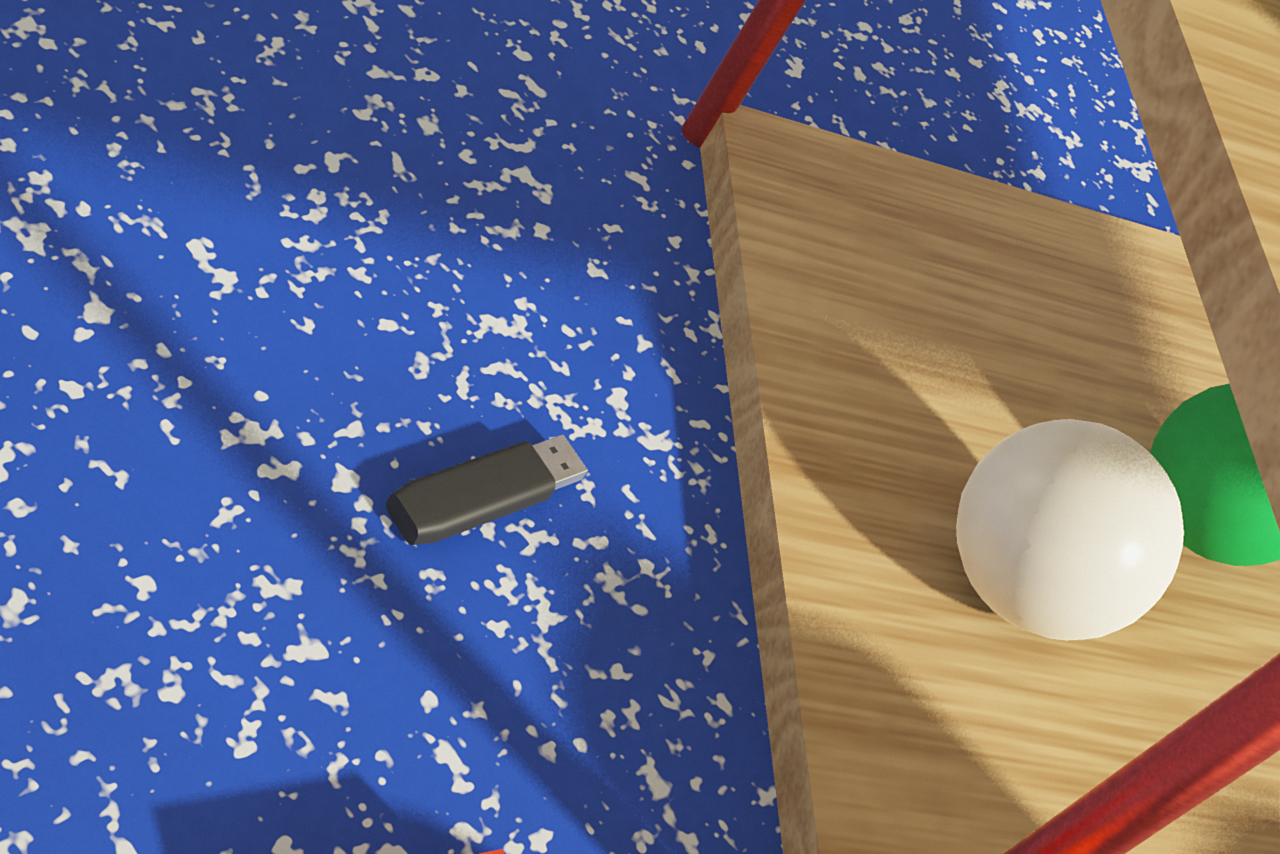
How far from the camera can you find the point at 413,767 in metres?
0.389

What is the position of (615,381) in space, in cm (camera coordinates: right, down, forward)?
(-0.7, -1.2, 48.4)

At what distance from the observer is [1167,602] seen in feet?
1.641

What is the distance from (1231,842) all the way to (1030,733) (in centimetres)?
6.1

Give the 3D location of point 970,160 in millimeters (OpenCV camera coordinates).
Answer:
(115, -93, 618)

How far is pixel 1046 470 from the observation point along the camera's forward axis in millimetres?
436

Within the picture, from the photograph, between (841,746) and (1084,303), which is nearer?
(841,746)

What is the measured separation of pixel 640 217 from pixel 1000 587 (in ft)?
0.528

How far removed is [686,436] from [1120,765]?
0.142 metres

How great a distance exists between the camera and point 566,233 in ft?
1.675

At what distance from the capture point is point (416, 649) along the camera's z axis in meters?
0.407

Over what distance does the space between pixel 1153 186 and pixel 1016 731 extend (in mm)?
285

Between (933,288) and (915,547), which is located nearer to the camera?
(915,547)

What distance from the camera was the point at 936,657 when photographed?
451 mm

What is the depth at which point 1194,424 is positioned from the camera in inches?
19.39

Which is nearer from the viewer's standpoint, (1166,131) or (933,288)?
(1166,131)

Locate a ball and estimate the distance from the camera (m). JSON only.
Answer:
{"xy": [1069, 529], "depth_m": 0.429}

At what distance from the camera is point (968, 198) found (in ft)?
1.889
